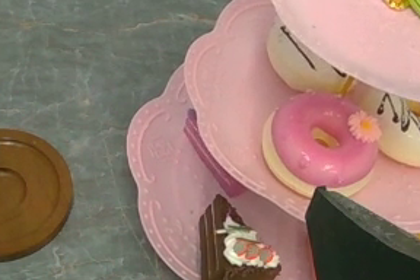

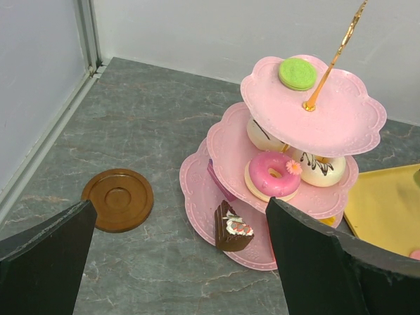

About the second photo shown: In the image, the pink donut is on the right.
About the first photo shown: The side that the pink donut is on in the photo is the right.
